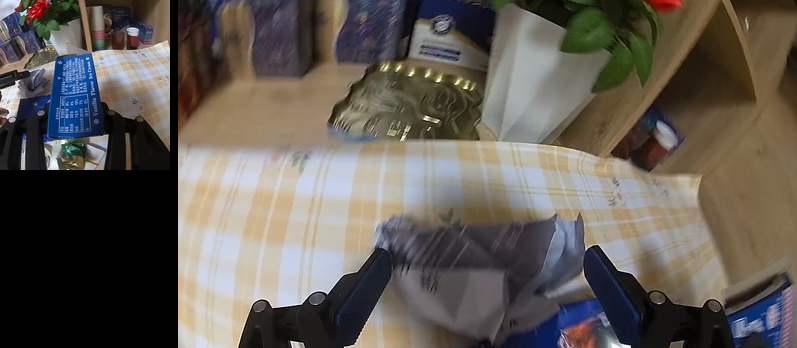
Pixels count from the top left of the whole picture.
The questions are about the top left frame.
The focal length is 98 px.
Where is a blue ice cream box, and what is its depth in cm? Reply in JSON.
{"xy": [75, 96], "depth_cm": 8.6}
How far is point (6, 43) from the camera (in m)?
0.521
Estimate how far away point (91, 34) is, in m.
0.400
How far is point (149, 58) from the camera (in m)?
0.342
